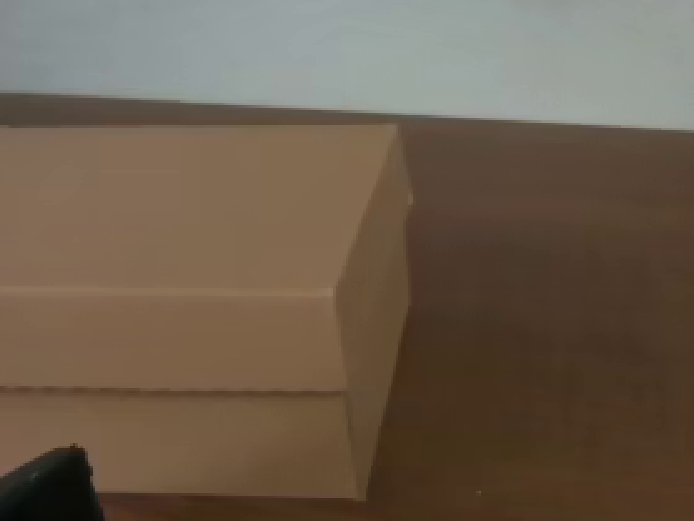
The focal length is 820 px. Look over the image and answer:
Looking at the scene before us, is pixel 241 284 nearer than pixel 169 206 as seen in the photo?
Yes

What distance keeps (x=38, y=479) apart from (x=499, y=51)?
556 mm

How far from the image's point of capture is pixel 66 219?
0.33 metres

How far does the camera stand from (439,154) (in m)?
0.58

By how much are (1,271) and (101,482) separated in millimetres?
96

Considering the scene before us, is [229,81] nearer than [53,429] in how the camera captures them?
No

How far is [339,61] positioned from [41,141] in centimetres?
30.0

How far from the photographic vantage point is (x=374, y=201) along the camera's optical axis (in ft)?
1.08

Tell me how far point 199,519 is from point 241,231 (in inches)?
4.35

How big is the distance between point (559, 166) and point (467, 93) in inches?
4.59

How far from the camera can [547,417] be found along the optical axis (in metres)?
0.35

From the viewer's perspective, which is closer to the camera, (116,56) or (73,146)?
(73,146)

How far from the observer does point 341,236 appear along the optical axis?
0.970 feet

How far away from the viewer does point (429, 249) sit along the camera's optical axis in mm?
471

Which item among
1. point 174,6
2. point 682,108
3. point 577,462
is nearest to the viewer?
point 577,462

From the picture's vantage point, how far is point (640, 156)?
54.5 cm

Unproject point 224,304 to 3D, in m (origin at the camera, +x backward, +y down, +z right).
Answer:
(-0.277, 0.014, -0.038)

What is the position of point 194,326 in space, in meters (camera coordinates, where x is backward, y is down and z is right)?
(-0.284, 0.021, -0.048)

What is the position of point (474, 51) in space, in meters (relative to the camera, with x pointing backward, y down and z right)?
(-0.604, -0.160, 0.097)

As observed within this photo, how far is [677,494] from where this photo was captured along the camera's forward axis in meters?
0.30

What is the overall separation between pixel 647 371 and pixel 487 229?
0.495ft

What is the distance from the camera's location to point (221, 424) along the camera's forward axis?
312mm

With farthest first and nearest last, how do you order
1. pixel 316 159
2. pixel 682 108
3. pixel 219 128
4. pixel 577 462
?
pixel 682 108, pixel 219 128, pixel 316 159, pixel 577 462
